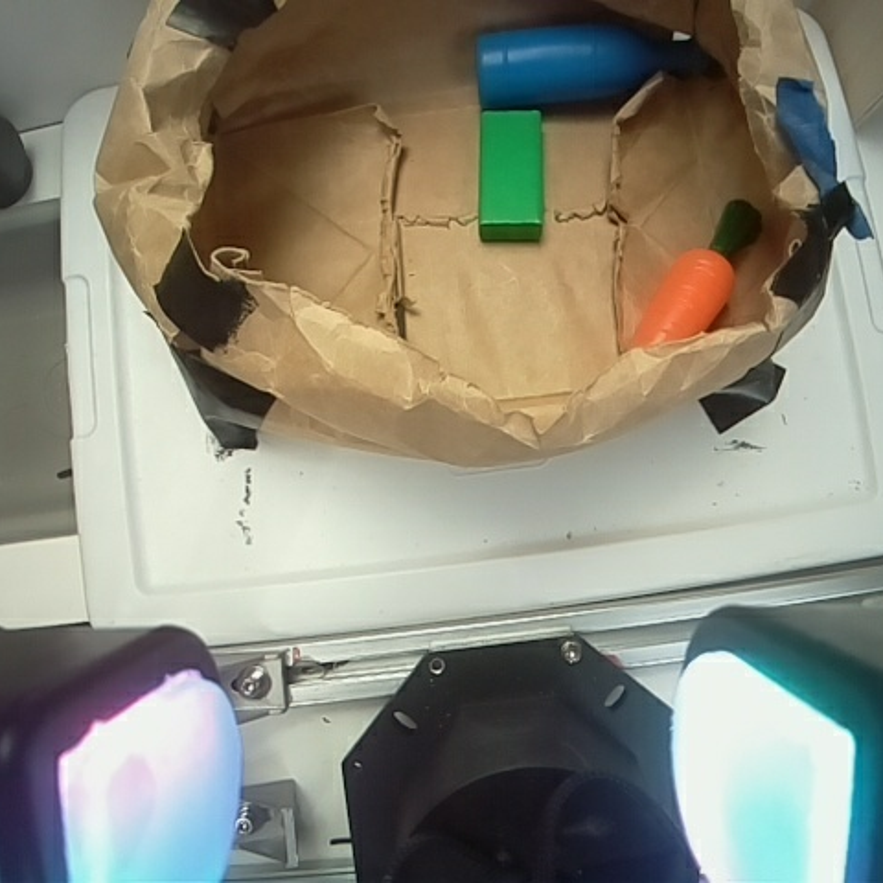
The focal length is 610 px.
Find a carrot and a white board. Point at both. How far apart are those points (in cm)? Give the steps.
Carrot: pixel (687, 295), depth ~ 26.9 cm
White board: pixel (484, 516), depth ~ 29.2 cm
Offset across the image ~ 13.5 cm
Depth offset = 29.2 - 26.9 = 2.3 cm
Straight-line distance = sqrt(offset across the image**2 + depth offset**2) = sqrt(13.5**2 + 2.3**2) = 13.7 cm
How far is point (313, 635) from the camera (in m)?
0.288
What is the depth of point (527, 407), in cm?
29.0
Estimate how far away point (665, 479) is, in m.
0.295
